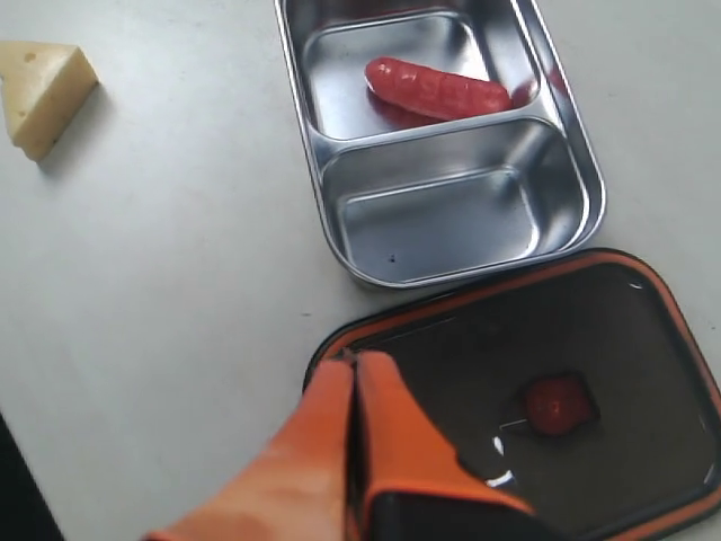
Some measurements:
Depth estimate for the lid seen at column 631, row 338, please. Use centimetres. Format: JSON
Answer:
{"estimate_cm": 33.2}
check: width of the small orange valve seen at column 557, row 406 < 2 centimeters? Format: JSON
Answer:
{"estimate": false}
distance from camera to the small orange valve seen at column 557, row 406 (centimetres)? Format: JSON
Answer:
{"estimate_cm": 31.1}
